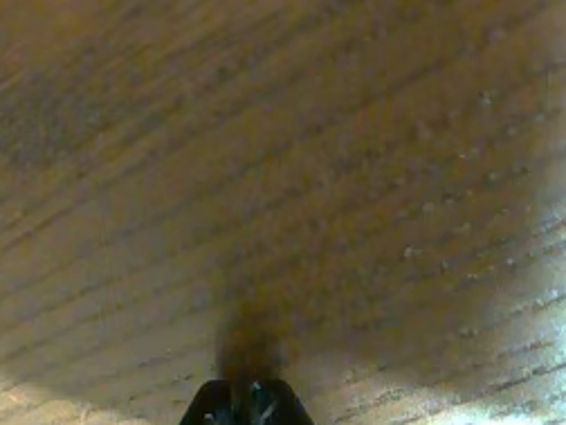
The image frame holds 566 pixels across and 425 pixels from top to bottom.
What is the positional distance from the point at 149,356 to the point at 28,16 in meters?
0.047

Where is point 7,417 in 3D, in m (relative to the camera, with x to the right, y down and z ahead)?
(-0.041, 0.030, 0.108)

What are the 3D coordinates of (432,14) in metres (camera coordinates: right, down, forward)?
(0.016, -0.021, 0.077)

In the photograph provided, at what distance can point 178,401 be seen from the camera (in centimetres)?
10.2

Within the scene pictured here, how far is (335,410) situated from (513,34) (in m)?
0.052

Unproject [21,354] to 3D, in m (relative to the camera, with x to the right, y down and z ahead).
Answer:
(-0.037, 0.020, 0.103)

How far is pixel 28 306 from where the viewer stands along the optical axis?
0.328ft

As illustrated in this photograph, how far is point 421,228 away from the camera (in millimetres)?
86

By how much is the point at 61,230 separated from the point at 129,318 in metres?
0.015

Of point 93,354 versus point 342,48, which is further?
point 93,354

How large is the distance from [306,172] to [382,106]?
1.2 cm

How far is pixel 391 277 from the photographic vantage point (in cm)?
8.9

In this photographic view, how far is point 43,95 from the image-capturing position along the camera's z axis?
88mm

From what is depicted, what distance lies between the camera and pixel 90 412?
0.344 ft

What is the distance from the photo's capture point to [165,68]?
0.276ft

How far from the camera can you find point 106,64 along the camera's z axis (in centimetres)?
8.5

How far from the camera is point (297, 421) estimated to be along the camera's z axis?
7.9cm

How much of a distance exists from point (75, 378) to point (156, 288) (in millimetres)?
20
